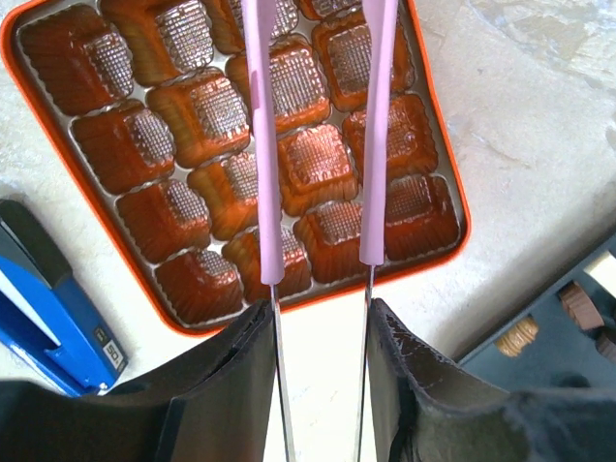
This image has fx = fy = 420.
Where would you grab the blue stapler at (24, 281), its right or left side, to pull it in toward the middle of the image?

right

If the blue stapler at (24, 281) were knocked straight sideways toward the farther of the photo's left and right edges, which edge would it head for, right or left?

right

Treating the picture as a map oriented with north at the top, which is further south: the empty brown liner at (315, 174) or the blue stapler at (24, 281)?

the blue stapler

